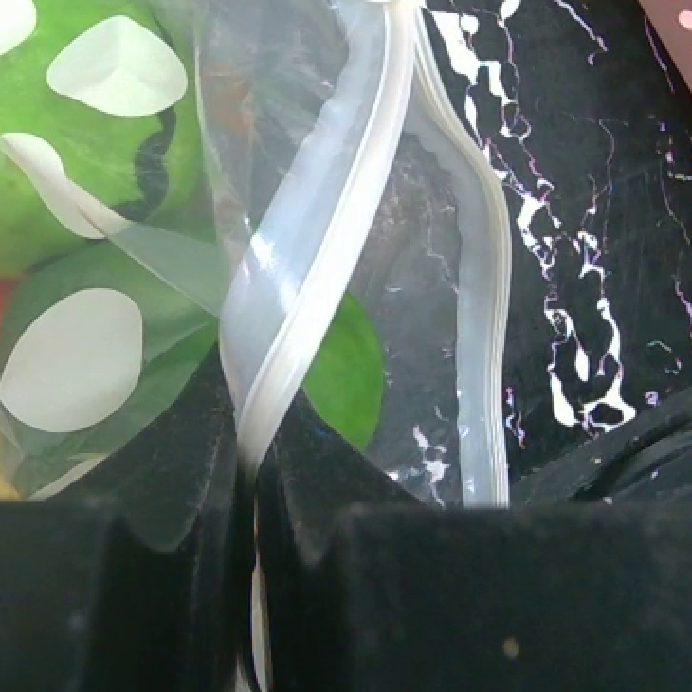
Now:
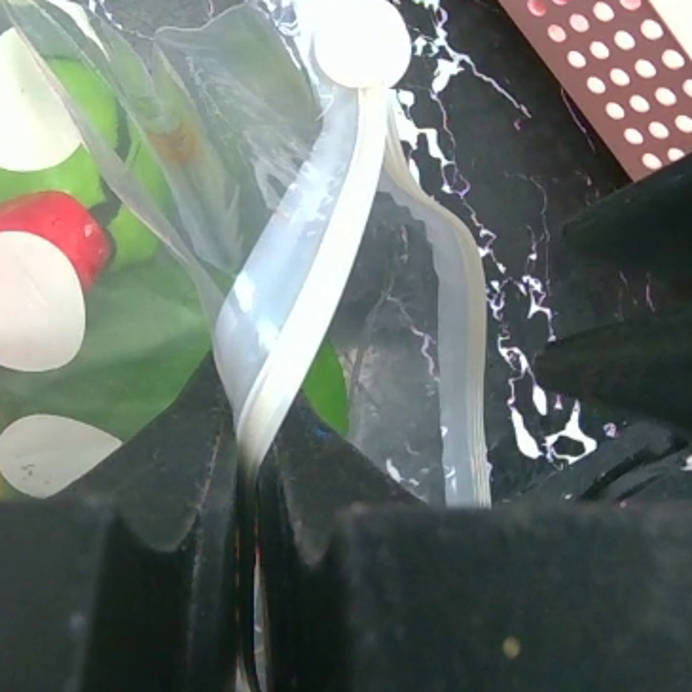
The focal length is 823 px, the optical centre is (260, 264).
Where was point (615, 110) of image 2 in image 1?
out of view
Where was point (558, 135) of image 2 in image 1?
[634, 73]
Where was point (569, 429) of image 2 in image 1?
[609, 396]
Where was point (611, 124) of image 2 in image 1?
out of view
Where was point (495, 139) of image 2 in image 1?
[565, 75]
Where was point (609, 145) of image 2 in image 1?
[691, 87]
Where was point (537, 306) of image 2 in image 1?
[590, 265]
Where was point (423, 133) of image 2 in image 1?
[485, 66]
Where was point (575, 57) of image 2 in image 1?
out of view
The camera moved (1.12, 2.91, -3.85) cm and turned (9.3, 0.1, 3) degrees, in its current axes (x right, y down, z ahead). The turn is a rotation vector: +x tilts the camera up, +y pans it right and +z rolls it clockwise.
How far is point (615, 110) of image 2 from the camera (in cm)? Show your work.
Same point in image 1: out of view, so can't triangulate
Depth by eye ~ 36.6 cm
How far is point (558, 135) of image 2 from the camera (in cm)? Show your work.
Same point in image 1: (634, 73)
Lens distortion: small
With the camera's turn undone = (634, 73) rotated by (-9.3, -0.1, -3) degrees = (616, 191)
Disparity in x = 616 - 558 = 58 px
Pixels from centre = 616 - 260 = 356 px
Depth = (focal length * move right - pixels from centre * move ahead) / disparity = (823 * 1.12 - 356 * (-3.85)) / 58 = (921.76 - (-1370.6)) / 58 = 2292.36 / 58 = 39.5 cm
